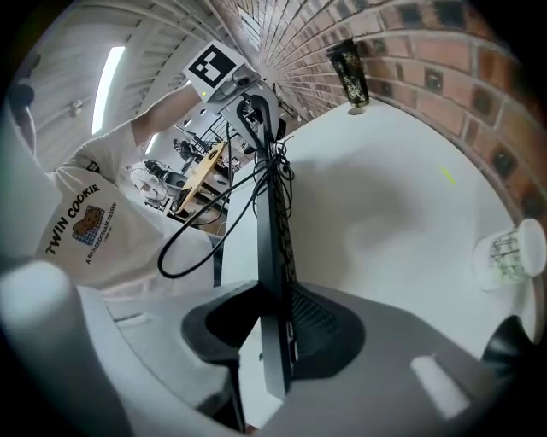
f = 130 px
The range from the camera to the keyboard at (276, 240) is 11.3 cm.
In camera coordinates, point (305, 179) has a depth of 29.1 cm.
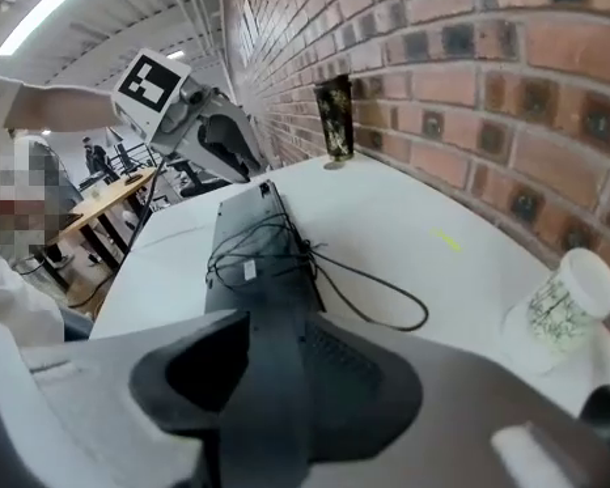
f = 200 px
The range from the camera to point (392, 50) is 24.0 cm.
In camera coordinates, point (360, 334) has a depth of 8.3 cm.
